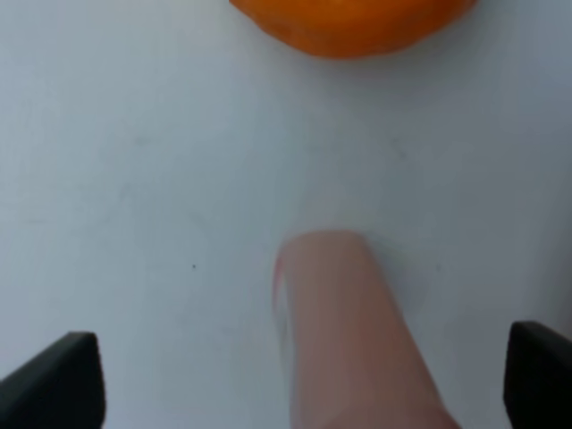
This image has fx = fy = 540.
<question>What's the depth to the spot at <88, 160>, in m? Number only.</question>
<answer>0.161</answer>
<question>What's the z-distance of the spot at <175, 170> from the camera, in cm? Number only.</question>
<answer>16.3</answer>
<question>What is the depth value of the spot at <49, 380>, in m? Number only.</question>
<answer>0.097</answer>
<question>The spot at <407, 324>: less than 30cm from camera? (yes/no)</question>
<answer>yes</answer>
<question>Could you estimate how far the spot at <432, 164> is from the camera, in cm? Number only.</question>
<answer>16.5</answer>
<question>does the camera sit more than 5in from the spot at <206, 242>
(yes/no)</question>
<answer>yes</answer>
